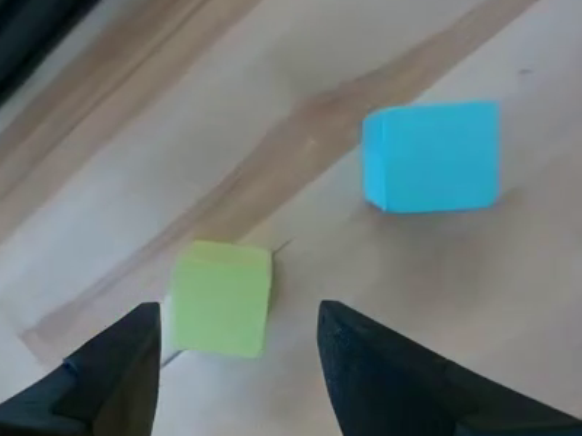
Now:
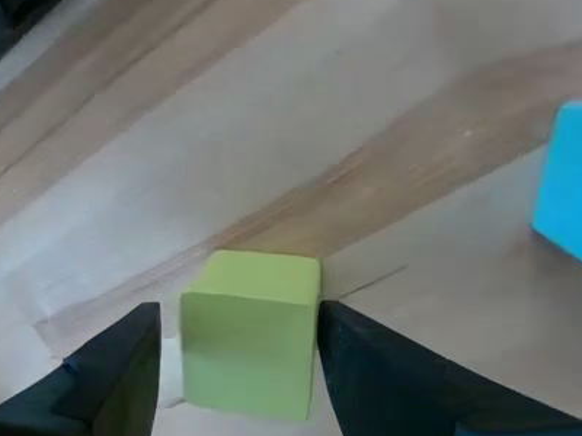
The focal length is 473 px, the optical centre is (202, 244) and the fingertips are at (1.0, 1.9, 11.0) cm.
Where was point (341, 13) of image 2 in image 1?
[222, 66]
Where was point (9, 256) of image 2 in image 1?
out of view
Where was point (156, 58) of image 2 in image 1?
[100, 112]
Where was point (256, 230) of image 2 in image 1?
[187, 228]
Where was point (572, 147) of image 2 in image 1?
[374, 142]
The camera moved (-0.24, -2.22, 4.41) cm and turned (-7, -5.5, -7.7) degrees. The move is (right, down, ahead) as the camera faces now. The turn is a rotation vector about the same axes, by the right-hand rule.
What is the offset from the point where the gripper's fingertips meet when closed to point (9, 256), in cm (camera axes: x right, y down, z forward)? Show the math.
Match in image 1: out of view, so can't triangulate
Depth by eye ≈ 14.8 cm
Right of the camera = (x - centre x) * depth / focal length = (9 - 202) * 14.8 / 473 = -6.0 cm
Down from the camera = (y - centre y) * depth / focal length = (256 - 244) * 14.8 / 473 = 0.4 cm
From the fingertips = (right, down, depth) - fingertips = (-6.0, 0.4, 14.8) - (1.0, 1.9, 11.0) = (-7.0, -1.5, 3.8) cm
Between the fingers? no
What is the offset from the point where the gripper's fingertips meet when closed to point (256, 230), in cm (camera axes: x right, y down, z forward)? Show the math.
Match in image 1: (187, 228)
Lens distortion: small
With the camera's turn undone = (187, 228) rotated by (7, 5.5, 7.7) degrees = (239, 171)
Disparity in y = 171 - 230 = -59 px
Pixels from centre = 171 - 244 = -73 px
Depth = (focal length * move down - pixels from centre * move ahead) / disparity = (473 * (-2.22) - (-73) * 4.41) / (-59) = (-1050.06 - (-321.93)) / (-59) = -728.13 / (-59) = 12.3 cm
Right of the camera = (x - centre x) * depth / focal length = (256 - 202) * 12.3 / 473 = 1.4 cm
Down from the camera = (y - centre y) * depth / focal length = (230 - 244) * 12.3 / 473 = -0.4 cm
From the fingertips = (right, down, depth) - fingertips = (1.4, -0.4, 12.3) - (1.0, 1.9, 11.0) = (0.4, -2.3, 1.3) cm
Between the fingers? no
